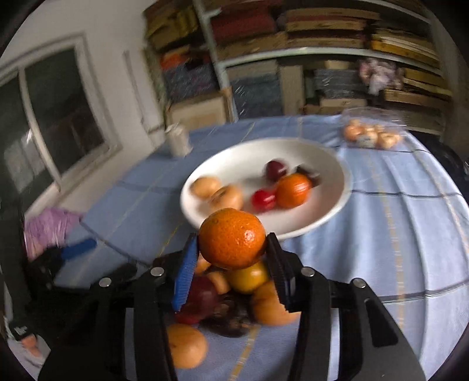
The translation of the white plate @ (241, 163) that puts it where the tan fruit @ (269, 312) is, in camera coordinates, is 1.0 centimetres to the right, 15.4 centimetres down and 23.5 centimetres back.
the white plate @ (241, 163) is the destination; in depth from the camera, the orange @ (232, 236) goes farther
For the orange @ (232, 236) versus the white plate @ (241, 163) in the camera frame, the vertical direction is down.
